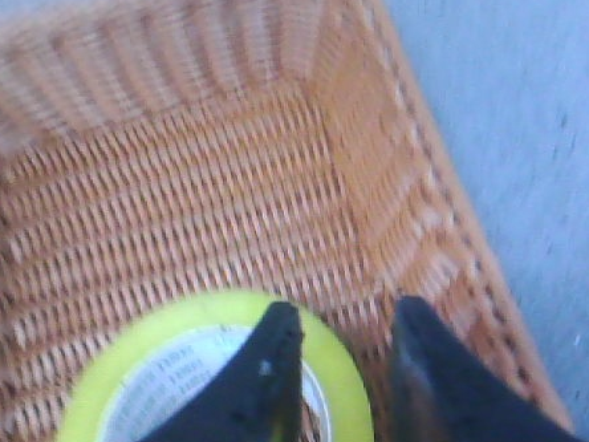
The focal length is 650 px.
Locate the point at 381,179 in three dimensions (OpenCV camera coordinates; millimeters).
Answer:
(39, -18, 288)

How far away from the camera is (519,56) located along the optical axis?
0.365 metres

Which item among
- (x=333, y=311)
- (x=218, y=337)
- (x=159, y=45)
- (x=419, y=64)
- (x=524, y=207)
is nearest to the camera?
(x=218, y=337)

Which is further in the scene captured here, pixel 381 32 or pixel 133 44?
pixel 133 44

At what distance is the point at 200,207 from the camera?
0.324 m

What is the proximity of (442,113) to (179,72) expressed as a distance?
144 millimetres

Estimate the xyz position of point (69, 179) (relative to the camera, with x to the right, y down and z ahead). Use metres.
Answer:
(-0.113, -0.021, 0.340)

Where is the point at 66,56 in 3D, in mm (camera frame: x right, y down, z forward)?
(-114, -83, 336)

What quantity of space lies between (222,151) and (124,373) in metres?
0.132

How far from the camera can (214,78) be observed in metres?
0.356

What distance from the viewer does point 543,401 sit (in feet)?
0.710

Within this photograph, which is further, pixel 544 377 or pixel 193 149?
pixel 193 149

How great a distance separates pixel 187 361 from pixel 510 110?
8.52 inches

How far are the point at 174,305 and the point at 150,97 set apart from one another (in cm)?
14.9

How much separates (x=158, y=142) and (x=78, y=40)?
6.2cm

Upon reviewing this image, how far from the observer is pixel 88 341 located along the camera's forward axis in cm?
30.0

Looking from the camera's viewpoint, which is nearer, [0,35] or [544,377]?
[544,377]

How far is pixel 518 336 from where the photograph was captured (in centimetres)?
22.5

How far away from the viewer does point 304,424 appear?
0.899 ft

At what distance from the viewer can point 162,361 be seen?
24.9 cm

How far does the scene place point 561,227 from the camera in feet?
1.027

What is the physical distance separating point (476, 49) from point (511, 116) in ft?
0.166

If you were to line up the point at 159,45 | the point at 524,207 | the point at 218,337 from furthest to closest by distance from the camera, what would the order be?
the point at 159,45, the point at 524,207, the point at 218,337
